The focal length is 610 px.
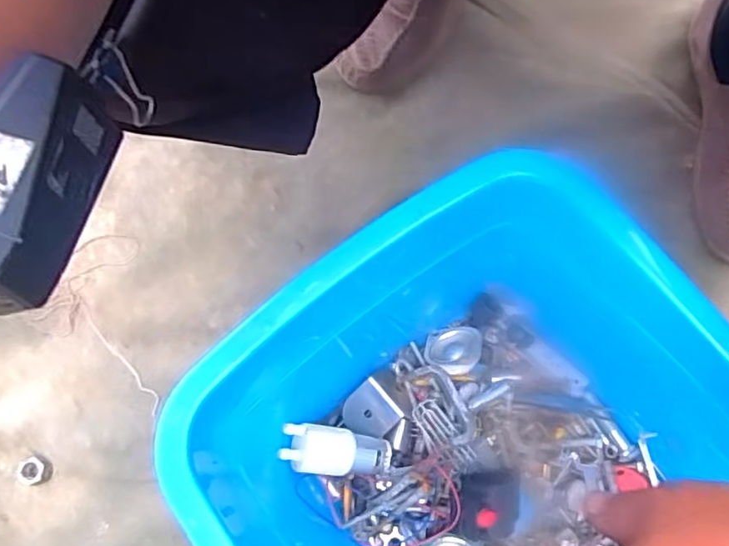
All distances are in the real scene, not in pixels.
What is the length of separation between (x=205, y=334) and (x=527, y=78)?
1.236ft

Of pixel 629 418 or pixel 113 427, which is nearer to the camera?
pixel 629 418

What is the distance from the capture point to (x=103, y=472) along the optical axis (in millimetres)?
515

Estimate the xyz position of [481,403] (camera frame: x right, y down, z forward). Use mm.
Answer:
(94, 104, 470)

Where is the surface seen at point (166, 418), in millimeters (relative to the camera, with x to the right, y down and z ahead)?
(-98, 75, 320)

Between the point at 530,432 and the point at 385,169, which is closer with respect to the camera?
the point at 530,432

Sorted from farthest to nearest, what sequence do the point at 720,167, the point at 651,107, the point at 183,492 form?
the point at 651,107
the point at 720,167
the point at 183,492

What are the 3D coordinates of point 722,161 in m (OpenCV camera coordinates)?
(0.308, -0.096, 0.499)

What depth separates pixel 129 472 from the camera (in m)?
0.514

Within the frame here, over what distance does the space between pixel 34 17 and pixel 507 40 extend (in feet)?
1.542

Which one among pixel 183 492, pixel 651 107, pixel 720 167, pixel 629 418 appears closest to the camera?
pixel 183 492

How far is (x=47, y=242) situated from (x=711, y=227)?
0.506 m

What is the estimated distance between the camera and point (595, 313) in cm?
47.9

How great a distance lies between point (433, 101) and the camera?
0.593 meters

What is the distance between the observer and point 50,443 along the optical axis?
0.522 meters

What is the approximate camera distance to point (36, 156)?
0.600 ft

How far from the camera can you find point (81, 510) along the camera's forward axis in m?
0.513

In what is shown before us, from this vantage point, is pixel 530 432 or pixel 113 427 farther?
pixel 113 427

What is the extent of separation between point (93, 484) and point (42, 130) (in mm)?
414

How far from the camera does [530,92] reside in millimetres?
584

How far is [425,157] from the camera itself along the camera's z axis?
0.583 meters

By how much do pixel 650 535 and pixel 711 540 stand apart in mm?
22

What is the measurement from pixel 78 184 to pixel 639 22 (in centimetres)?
57.4
